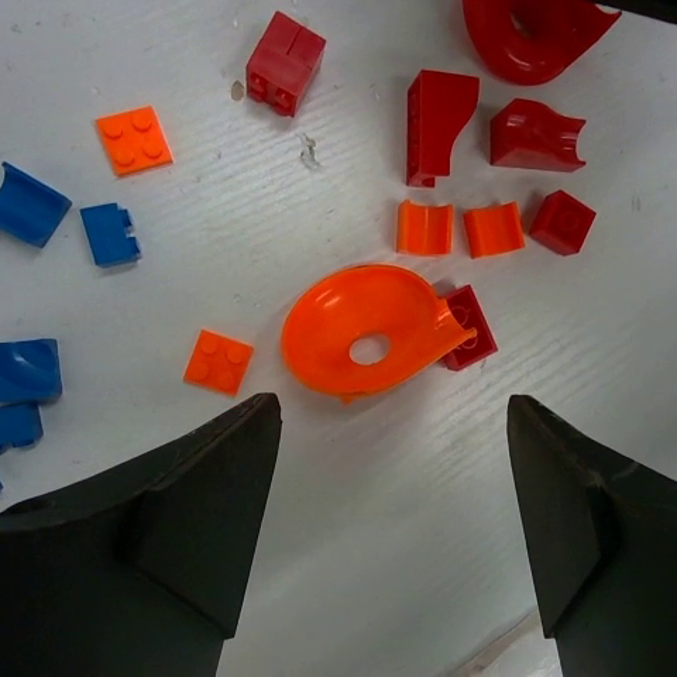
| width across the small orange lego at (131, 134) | 1.6 cm |
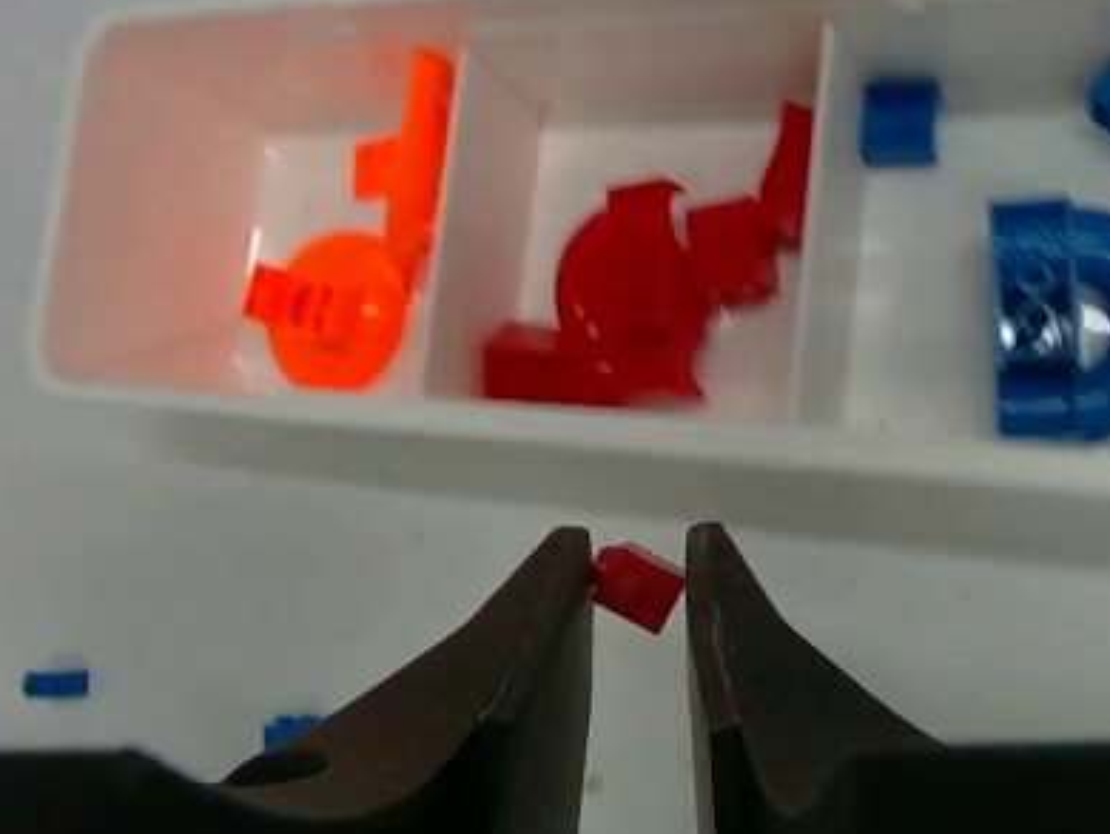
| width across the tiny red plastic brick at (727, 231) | 1.8 cm |
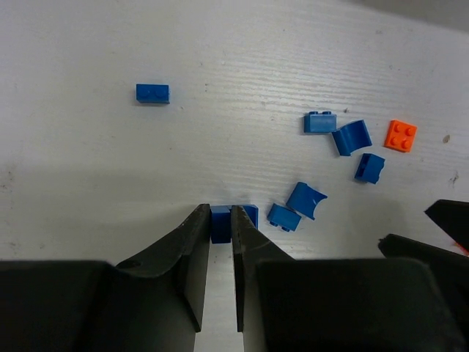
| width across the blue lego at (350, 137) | 1.8 cm |
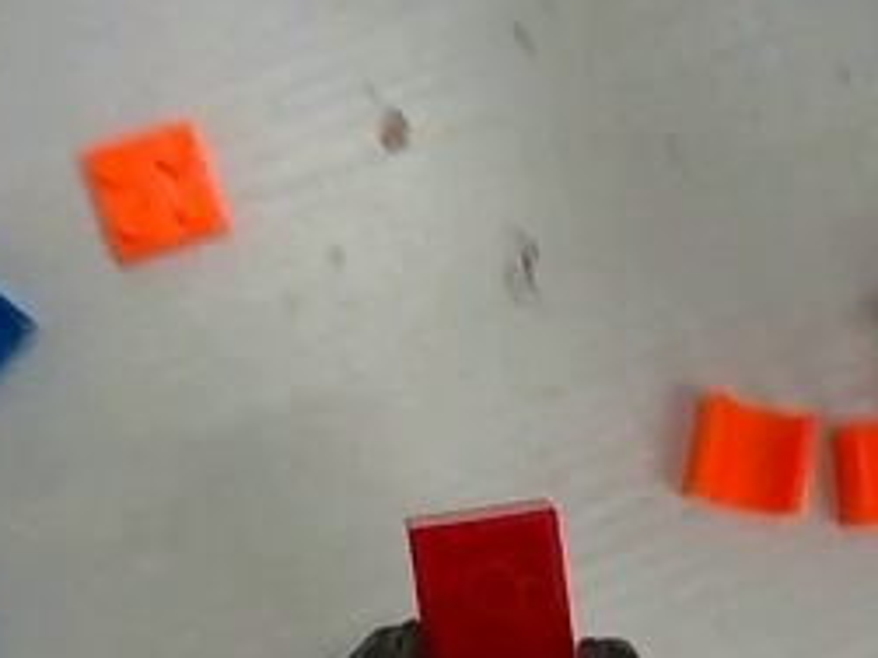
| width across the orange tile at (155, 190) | 1.5 cm |
